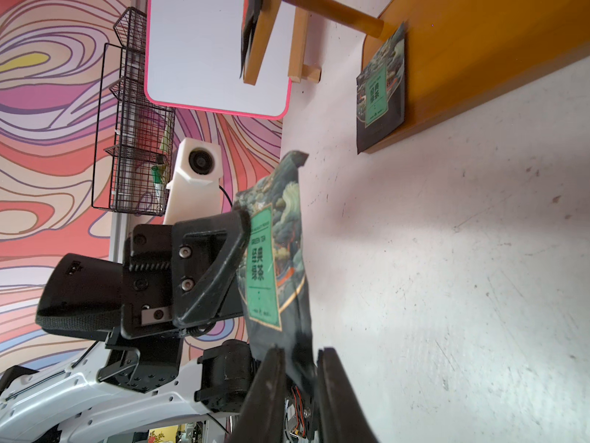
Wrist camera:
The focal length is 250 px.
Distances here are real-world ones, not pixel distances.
I'm wondering how far the point at (409, 80) is from the point at (570, 337). Roughly is fine.

197 mm

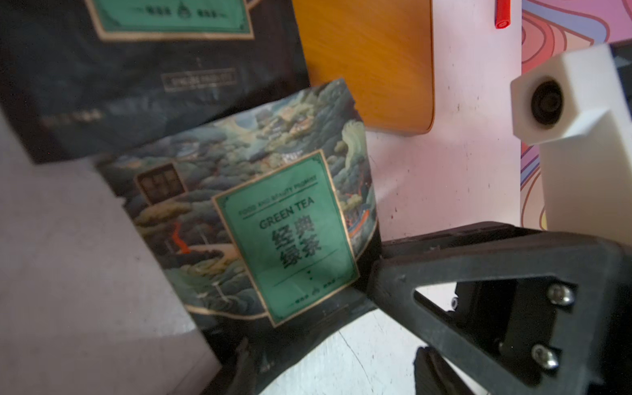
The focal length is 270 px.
I'm wondering how far the point at (248, 32) is from the point at (92, 126). Roughly is fine.

47 mm

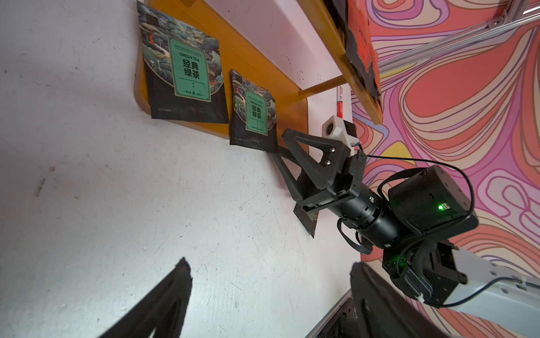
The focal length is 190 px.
I'm wondering how far the point at (249, 210) is from the point at (122, 144). Roughly is fine.

151 mm

